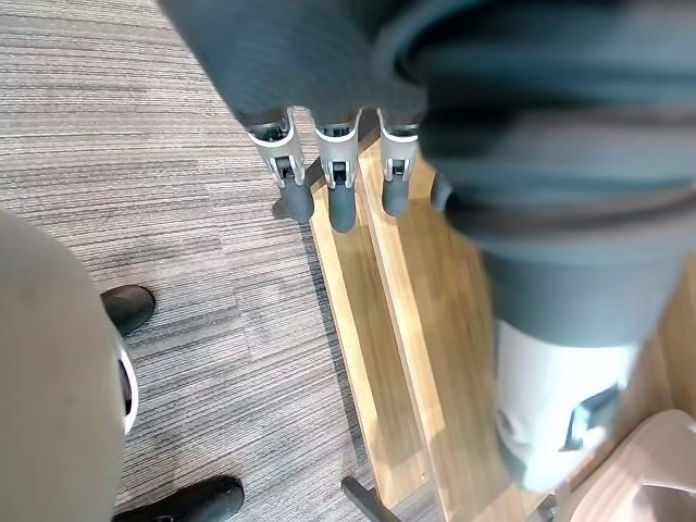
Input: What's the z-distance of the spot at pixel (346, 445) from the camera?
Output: 61cm.
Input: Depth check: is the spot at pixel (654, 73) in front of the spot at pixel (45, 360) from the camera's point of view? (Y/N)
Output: Y.
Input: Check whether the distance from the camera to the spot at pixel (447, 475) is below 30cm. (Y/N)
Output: N.
